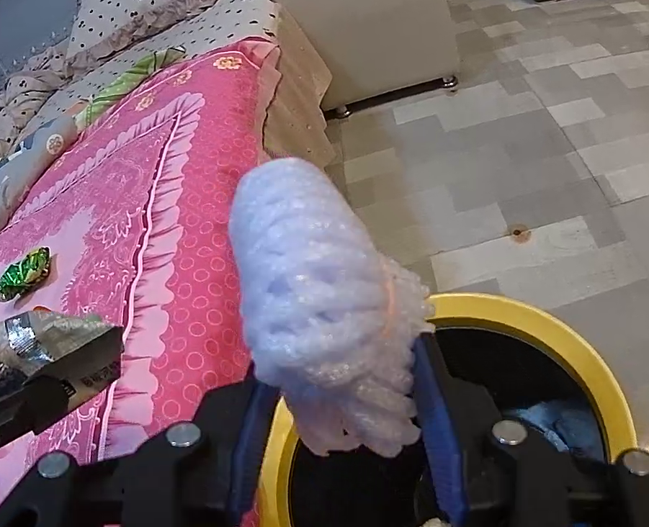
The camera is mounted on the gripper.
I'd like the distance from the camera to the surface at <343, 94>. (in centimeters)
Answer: It's roughly 129.4 centimeters from the lens.
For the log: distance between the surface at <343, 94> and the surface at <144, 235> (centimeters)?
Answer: 100.5 centimeters
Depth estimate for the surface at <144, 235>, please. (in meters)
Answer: Approximately 0.453 meters.
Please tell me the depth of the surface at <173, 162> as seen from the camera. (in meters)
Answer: It's about 0.516 meters away.
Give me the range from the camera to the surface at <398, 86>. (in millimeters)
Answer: Maybe 1278 millimeters.
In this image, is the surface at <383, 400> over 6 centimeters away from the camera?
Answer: yes
